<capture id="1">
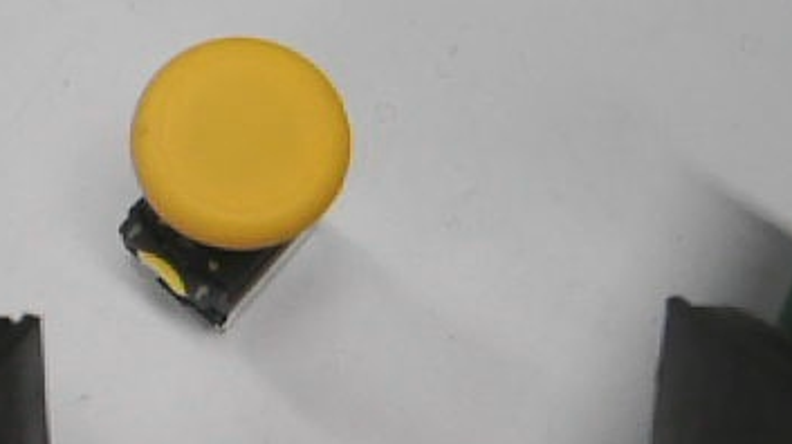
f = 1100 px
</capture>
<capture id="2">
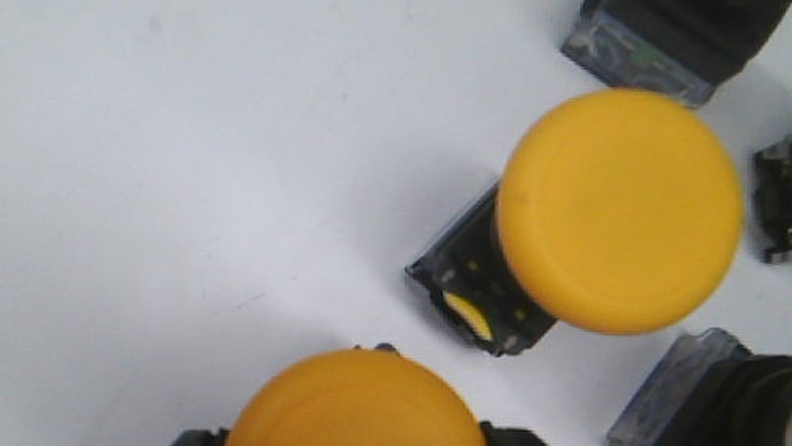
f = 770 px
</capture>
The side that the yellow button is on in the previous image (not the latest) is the left.
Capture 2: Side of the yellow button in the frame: right.
